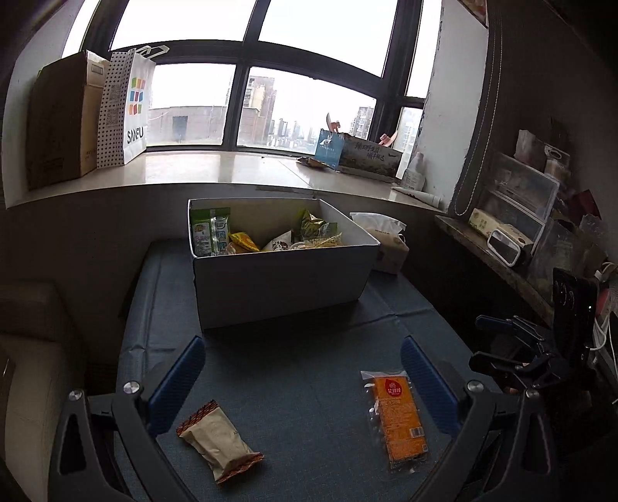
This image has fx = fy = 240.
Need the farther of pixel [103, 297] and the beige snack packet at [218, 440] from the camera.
pixel [103, 297]
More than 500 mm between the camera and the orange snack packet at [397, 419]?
no
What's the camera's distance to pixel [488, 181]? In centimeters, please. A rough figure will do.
72 cm
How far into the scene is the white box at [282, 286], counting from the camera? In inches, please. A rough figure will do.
13 in
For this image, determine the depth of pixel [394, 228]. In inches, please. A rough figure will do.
20 in
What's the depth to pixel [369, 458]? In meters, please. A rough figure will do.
0.20 m
